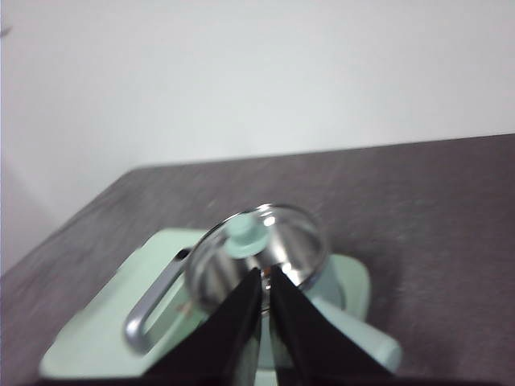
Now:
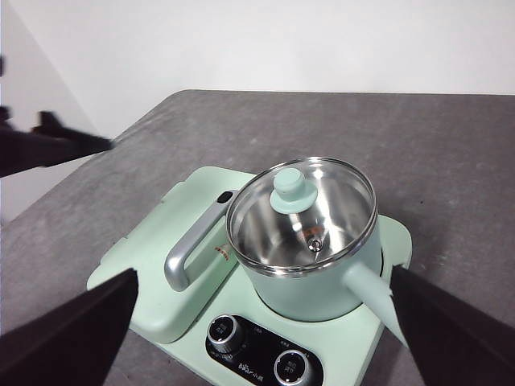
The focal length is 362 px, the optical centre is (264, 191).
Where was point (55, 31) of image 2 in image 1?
[6, 122]
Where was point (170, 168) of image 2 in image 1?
[127, 240]
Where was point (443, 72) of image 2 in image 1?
[374, 127]
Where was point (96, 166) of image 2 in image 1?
[51, 247]
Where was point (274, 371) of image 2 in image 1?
out of view
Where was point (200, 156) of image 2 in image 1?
[158, 225]
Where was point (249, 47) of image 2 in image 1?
[199, 120]
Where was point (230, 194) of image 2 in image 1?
[188, 251]
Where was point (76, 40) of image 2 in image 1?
[28, 129]
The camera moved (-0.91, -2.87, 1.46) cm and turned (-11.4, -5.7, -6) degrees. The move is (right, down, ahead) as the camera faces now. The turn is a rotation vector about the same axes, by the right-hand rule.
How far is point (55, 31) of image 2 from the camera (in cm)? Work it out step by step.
Match in image 1: (6, 122)
Lens distortion: small
Without the rotation = (6, 122) rotated by (11.4, 5.7, 6) degrees = (54, 25)
Disparity in y = 25 - 31 = -6 px, too small to triangulate
Depth by eye ≈ 125.0 cm
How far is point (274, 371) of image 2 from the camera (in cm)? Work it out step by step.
Match in image 1: out of view, so can't triangulate
Depth by eye ≈ 33.0 cm
